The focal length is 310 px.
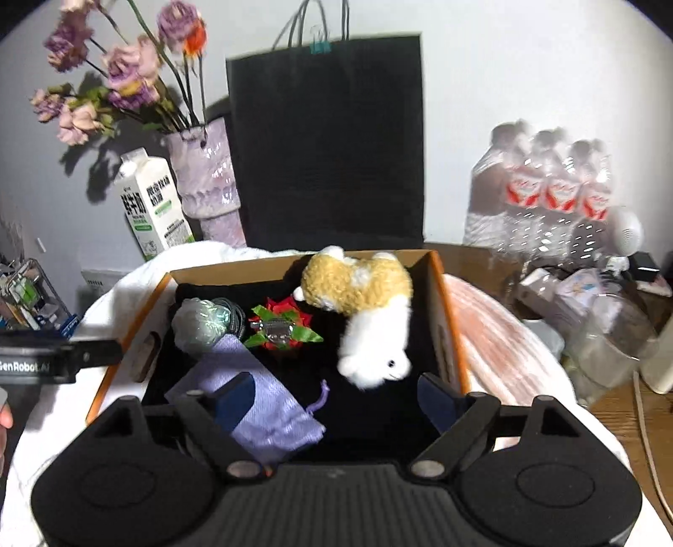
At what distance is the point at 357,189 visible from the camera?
1.230 feet

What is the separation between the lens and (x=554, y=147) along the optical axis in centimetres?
32.9

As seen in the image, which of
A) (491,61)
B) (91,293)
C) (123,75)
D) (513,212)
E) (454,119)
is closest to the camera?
(123,75)

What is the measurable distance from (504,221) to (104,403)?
0.59m

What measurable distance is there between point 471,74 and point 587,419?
0.43 m

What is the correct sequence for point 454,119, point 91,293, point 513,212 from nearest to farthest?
point 454,119
point 513,212
point 91,293

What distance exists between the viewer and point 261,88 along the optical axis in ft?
1.04

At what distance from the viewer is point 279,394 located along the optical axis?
271 mm

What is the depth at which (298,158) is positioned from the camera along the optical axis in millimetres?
370

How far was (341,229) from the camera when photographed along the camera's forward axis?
1.376 ft

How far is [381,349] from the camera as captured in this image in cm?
25.7

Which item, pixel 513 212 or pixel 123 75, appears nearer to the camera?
pixel 123 75

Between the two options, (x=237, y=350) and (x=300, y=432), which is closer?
(x=300, y=432)

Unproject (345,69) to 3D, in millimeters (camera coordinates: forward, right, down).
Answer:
(281, 9, -264)

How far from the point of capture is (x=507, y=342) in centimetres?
26.9

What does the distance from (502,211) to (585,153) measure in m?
0.18

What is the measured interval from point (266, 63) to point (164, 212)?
0.28 meters

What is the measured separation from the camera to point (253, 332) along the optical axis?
32.0cm

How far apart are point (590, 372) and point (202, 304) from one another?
408 mm

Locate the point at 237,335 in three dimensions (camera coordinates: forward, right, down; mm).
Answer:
(315, -105, 34)

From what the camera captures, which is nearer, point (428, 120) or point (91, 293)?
point (428, 120)

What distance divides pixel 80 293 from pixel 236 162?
1248 millimetres

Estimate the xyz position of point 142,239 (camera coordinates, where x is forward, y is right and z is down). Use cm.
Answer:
(45.6, -33.6, -11.1)
